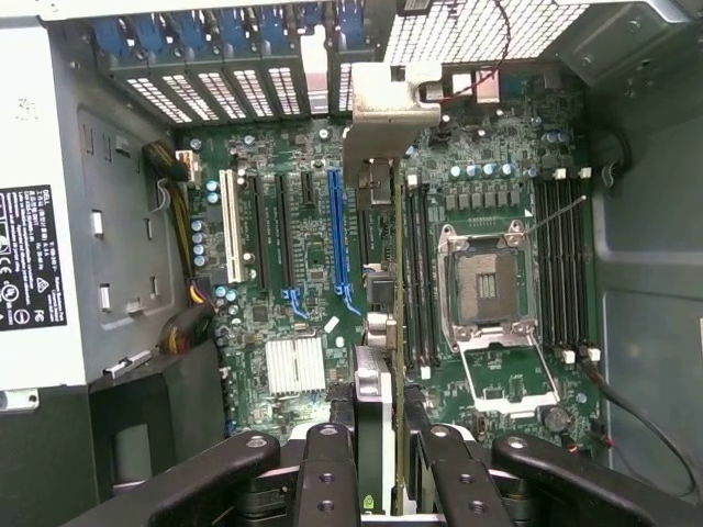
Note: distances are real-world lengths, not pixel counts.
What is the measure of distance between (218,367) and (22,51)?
0.219m

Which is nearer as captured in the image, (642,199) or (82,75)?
(82,75)

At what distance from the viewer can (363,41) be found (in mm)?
231

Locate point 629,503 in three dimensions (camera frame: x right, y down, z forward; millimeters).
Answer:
(51, 43, 78)

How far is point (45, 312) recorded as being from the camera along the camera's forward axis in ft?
0.640

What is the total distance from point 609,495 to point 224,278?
11.66 inches

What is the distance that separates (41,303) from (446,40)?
0.267 metres

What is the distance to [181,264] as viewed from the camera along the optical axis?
0.332 metres

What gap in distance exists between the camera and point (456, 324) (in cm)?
34.5

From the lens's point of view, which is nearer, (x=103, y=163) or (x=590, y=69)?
(x=103, y=163)

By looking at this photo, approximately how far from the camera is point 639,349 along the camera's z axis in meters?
0.307

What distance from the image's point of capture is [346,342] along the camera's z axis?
0.345m

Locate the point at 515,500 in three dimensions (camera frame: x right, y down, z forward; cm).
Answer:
(3.7, 5.1, 9.5)

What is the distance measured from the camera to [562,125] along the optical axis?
0.345 m

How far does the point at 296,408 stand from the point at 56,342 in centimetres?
19.1

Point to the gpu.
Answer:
[379,121]

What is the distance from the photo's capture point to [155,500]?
7.8cm

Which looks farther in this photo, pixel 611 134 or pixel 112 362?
pixel 611 134

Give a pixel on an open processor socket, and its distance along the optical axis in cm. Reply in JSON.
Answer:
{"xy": [483, 286], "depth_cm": 34.6}

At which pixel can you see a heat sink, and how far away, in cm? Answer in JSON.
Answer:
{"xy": [294, 366], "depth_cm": 34.0}
